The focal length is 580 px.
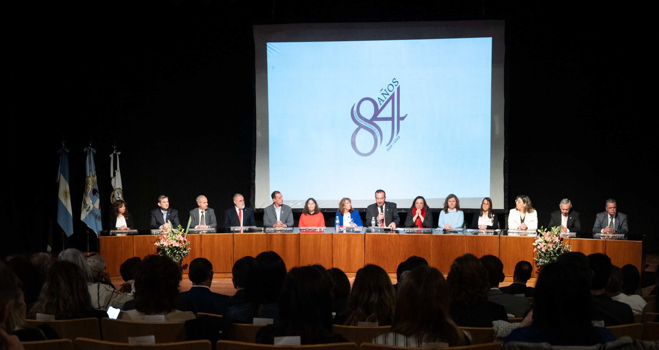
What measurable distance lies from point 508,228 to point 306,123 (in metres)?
3.43

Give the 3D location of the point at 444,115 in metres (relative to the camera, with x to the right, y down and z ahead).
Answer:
(1.76, -0.90, 8.85)

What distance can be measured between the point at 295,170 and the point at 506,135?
10.8 feet

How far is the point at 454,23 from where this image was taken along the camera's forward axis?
28.6 ft

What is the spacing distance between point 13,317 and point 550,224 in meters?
7.15

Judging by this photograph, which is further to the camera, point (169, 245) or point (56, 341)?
point (169, 245)

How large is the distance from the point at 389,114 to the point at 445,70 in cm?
107

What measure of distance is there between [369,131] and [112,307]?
243 inches

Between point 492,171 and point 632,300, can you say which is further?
point 492,171

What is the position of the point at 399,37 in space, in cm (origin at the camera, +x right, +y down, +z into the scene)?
(107, -211, 888)

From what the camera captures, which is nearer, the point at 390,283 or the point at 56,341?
the point at 56,341

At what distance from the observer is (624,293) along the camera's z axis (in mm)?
4142

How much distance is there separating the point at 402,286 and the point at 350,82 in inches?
274

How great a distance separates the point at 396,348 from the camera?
206 centimetres

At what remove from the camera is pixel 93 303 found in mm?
3662

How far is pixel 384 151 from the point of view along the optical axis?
9.02m

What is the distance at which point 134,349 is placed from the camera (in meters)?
2.20

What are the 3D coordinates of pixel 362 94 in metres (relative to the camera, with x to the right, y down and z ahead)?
(0.51, -1.25, 9.00)

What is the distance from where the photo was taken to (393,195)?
9057 mm

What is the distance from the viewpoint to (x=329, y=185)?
30.1ft

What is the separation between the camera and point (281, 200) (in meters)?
8.29

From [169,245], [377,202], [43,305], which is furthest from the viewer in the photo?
[377,202]

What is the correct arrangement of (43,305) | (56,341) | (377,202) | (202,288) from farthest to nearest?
1. (377,202)
2. (202,288)
3. (43,305)
4. (56,341)
